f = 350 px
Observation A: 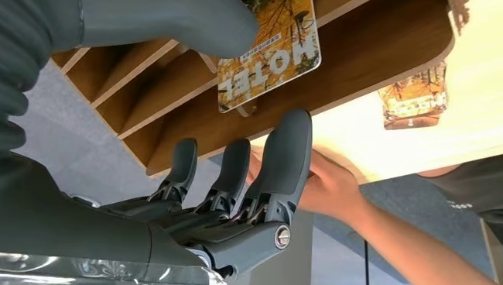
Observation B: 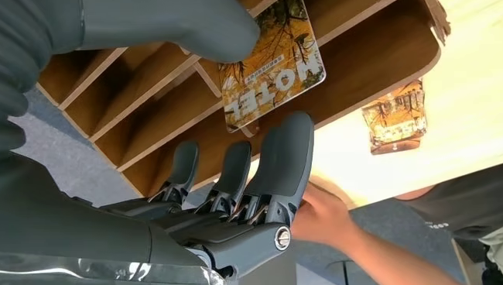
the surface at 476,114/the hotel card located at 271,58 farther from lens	surface at 476,114
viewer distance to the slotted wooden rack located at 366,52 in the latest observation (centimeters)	17.1
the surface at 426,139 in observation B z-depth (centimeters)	38.1
